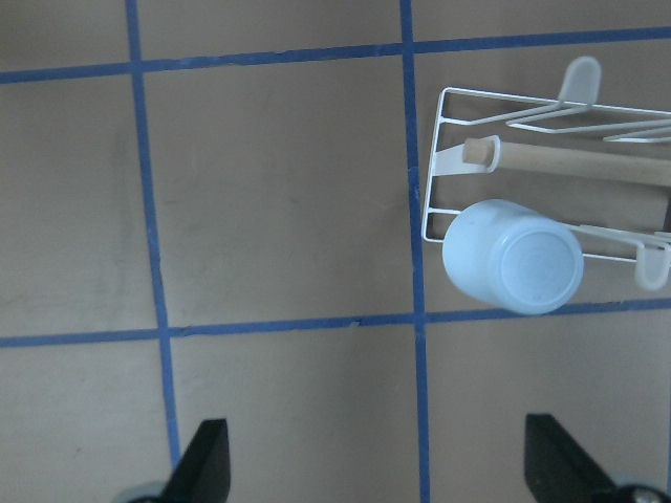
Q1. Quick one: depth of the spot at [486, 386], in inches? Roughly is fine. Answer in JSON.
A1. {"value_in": 18}

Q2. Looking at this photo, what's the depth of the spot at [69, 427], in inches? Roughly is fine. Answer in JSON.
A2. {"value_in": 18}

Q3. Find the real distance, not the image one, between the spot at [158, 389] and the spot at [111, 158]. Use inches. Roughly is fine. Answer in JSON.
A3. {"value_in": 9}

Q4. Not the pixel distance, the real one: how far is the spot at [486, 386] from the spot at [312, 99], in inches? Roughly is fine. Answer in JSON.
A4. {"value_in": 12}

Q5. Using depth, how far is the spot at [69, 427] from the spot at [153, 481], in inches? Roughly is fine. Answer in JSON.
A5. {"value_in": 4}

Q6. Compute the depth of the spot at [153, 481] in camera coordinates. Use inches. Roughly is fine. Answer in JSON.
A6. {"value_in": 19}

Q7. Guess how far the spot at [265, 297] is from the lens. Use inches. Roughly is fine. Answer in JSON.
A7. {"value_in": 18}

